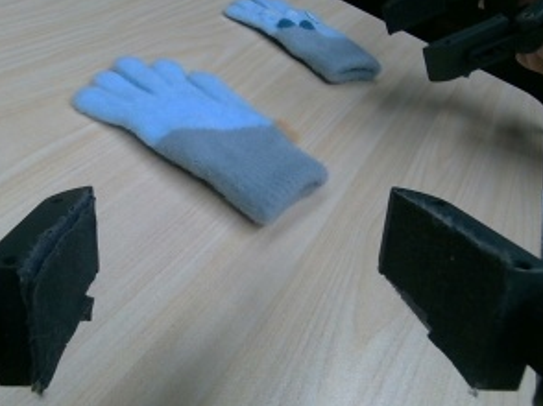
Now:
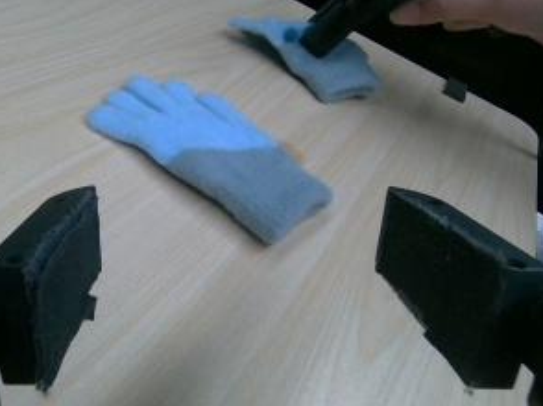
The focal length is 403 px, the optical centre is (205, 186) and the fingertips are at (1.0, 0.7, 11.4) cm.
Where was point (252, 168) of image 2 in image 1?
[244, 148]
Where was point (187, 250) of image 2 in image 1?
[176, 232]
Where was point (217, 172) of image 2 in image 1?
[206, 152]
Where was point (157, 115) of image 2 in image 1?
[146, 95]
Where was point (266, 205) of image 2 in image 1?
[258, 185]
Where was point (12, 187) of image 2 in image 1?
out of view
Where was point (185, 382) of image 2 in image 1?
[172, 368]
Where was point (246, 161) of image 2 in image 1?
[238, 141]
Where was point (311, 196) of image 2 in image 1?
[305, 175]
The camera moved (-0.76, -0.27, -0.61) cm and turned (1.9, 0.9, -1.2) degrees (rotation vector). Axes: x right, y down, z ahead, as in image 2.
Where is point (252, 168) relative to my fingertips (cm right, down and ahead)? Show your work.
Match in image 1: (244, 148)
Lens distortion: small
With the camera's turn undone = (244, 148) rotated by (-1.9, -0.9, 1.2) degrees = (238, 162)
Shift in x = 238 - 252 = -14 px
Pixels from centre = 238 - 205 = 33 px
Depth = (focal length * move right - pixels from centre * move ahead) / shift = (403 * (-0.76) - 33 * (-0.61)) / (-14) = (-306.28 - (-20.13)) / (-14) = -286.15 / (-14) = 20.4 cm
Right of the camera = (x - centre x) * depth / focal length = (252 - 205) * 20.4 / 403 = 2.4 cm
Down from the camera = (y - centre y) * depth / focal length = (168 - 186) * 20.4 / 403 = -0.9 cm
From the fingertips = (right, down, depth) - fingertips = (2.4, -0.9, 20.4) - (1.0, 0.7, 11.4) = (1.4, -1.6, 9.0) cm
Between the fingers? no
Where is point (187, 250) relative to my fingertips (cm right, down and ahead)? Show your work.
Match in image 1: (176, 232)
Lens distortion: small
With the camera's turn undone = (176, 232) rotated by (-1.9, -0.9, 1.2) degrees = (168, 245)
Shift in x = 168 - 187 = -19 px
Pixels from centre = 168 - 205 = -37 px
Depth = (focal length * move right - pixels from centre * move ahead) / shift = (403 * (-0.76) - (-37) * (-0.61)) / (-19) = (-306.28 - 22.57) / (-19) = -328.85 / (-19) = 17.3 cm
Right of the camera = (x - centre x) * depth / focal length = (187 - 205) * 17.3 / 403 = -0.8 cm
Down from the camera = (y - centre y) * depth / focal length = (250 - 186) * 17.3 / 403 = 2.7 cm
From the fingertips = (right, down, depth) - fingertips = (-0.8, 2.7, 17.3) - (1.0, 0.7, 11.4) = (-1.8, 2.0, 5.9) cm
Between the fingers? no
